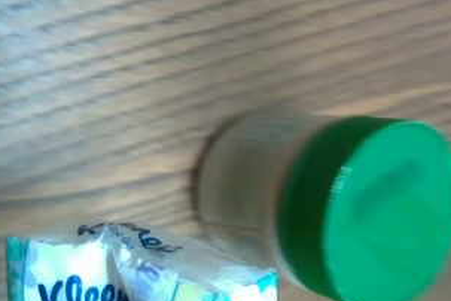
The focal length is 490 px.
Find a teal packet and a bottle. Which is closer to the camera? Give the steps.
Teal packet: pixel (130, 295), depth ~ 9.3 cm
Bottle: pixel (331, 191), depth ~ 14.6 cm
Compare the depths: 9.3 < 14.6
Answer: teal packet
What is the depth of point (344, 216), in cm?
14.9
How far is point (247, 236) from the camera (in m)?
0.18
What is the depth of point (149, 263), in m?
0.09
